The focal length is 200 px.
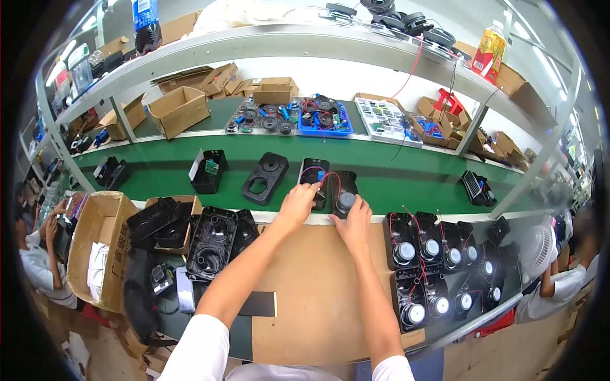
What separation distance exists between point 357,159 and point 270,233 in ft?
1.869

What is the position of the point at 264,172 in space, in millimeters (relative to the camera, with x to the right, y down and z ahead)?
(-152, -63, 618)

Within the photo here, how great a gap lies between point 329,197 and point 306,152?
27.3 centimetres

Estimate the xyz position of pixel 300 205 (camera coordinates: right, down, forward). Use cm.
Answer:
(-2.3, 3.1, 44.5)

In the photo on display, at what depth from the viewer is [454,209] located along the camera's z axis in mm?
859

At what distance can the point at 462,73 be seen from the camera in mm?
232

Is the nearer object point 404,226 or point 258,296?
point 258,296

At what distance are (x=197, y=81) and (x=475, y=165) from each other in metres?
2.993

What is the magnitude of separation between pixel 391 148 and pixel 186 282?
962 millimetres

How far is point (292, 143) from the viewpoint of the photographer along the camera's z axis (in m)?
0.836

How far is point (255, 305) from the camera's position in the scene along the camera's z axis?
0.411 meters

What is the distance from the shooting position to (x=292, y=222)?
42.8 cm

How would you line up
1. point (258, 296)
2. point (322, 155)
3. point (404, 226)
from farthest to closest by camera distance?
point (322, 155)
point (404, 226)
point (258, 296)

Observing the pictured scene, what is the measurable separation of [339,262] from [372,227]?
0.161m

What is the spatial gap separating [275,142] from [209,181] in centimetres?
34.9

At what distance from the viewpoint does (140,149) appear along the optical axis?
2.739 feet

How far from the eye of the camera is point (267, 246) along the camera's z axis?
14.55 inches

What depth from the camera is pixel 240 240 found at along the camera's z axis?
52.6cm

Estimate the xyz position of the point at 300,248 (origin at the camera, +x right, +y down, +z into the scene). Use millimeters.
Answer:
(-29, 156, 513)

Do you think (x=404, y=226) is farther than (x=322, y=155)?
No

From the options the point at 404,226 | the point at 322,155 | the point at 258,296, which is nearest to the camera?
the point at 258,296

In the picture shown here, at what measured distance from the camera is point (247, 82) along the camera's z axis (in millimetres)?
2025
